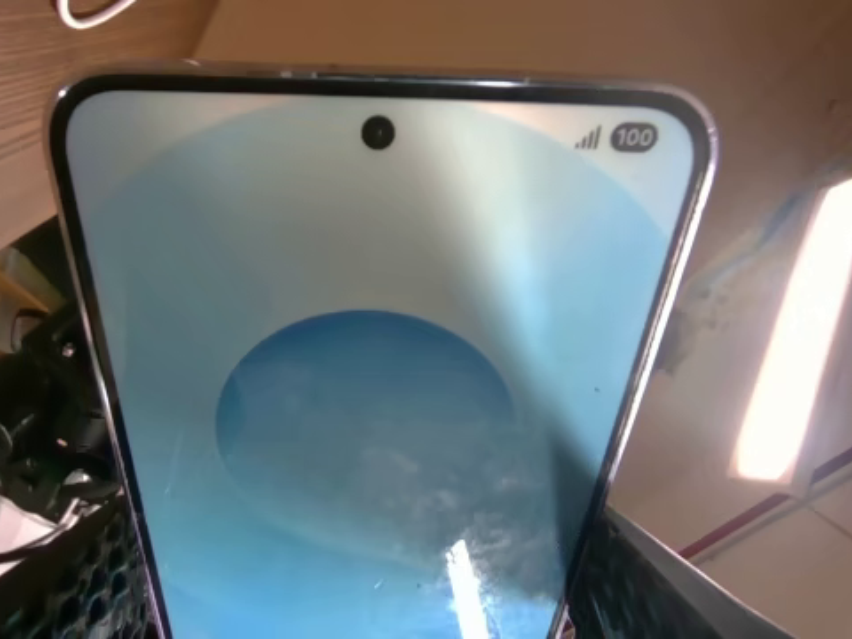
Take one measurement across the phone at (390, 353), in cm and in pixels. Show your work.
True size ≈ 6.9 cm
Edges: (94, 353), (654, 353)
Size in the image = 654 − 94 = 560 px
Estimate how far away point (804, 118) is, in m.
0.73
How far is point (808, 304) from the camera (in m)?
1.75
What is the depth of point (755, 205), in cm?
78.8
